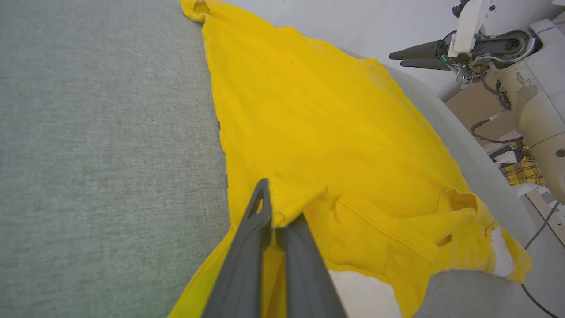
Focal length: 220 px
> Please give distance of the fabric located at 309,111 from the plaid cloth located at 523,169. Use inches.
Approximately 52 inches.
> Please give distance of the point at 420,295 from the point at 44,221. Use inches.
Approximately 8 inches.
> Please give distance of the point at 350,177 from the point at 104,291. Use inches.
Approximately 7 inches.
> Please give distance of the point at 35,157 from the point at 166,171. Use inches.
Approximately 2 inches.
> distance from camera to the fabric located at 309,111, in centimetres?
About 21 centimetres.
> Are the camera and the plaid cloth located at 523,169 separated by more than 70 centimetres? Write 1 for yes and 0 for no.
1
